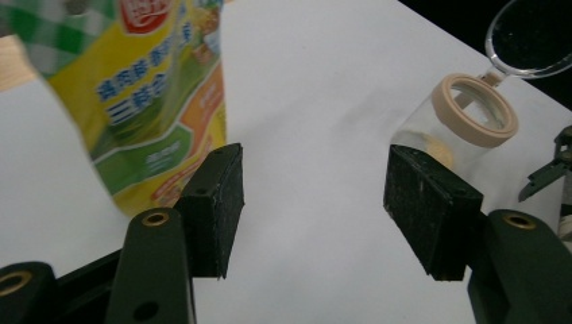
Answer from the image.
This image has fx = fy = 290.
Need the farther of the point at x=87, y=273 and the jar @ x=458, y=127 from the camera.

The jar @ x=458, y=127 is the farther one.

Need the farther of the point at x=105, y=222 and the point at x=486, y=197 from the camera.

The point at x=486, y=197 is the farther one.

Need the farther of the point at x=204, y=192 and the point at x=77, y=249 from the camera.

The point at x=77, y=249 is the farther one.

Need the farther of the point at x=391, y=137 and the point at x=444, y=186 from the camera.

The point at x=391, y=137 is the farther one.

What is the distance between the jar @ x=458, y=127 and the point at x=77, y=249, measured point to point? [mm]

Somewhere around 317 millimeters.

